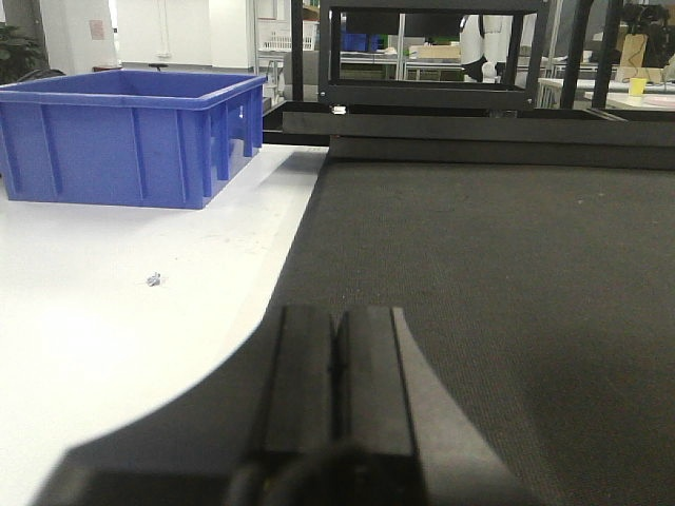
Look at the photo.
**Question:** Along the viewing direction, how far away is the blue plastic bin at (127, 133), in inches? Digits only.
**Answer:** 28.5

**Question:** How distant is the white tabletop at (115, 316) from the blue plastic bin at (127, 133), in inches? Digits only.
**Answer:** 13.0

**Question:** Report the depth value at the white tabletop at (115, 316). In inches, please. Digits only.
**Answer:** 19.1

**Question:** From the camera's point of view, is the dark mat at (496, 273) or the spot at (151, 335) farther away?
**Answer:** dark mat at (496, 273)

